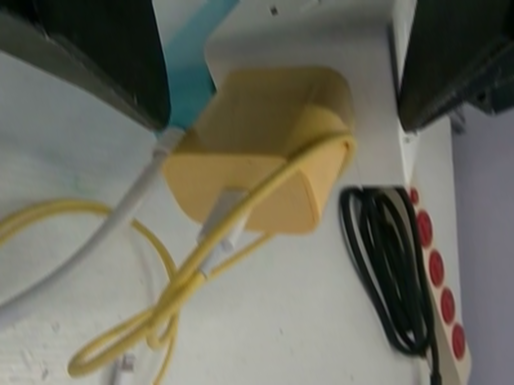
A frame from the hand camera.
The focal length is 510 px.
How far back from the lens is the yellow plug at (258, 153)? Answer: Roughly 11.9cm.
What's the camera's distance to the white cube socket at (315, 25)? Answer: About 14.2cm from the camera.
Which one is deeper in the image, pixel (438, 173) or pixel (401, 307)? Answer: Farther: pixel (438, 173)
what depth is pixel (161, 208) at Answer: 27.1cm.
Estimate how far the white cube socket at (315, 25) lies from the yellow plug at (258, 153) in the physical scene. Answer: Roughly 4.8cm in a straight line.
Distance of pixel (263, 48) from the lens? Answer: 14.8cm.
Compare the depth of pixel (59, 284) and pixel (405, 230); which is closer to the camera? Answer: Pixel (59, 284) is closest.
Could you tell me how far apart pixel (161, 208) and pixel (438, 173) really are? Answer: That's roughly 45.0cm.
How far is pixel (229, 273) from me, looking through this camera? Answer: Approximately 30.4cm.
